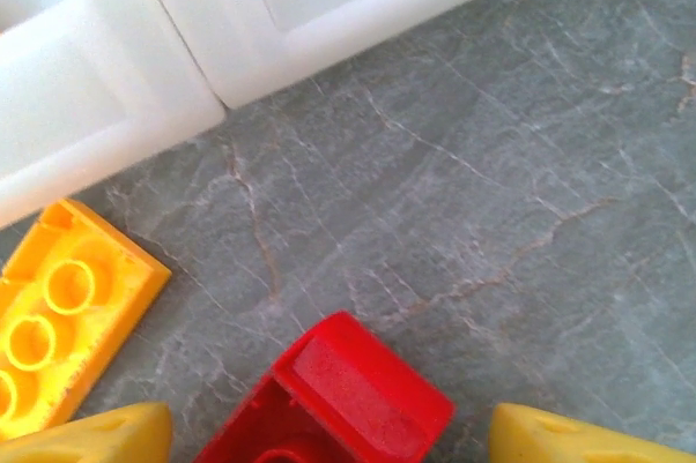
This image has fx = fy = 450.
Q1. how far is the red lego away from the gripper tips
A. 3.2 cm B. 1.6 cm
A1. B

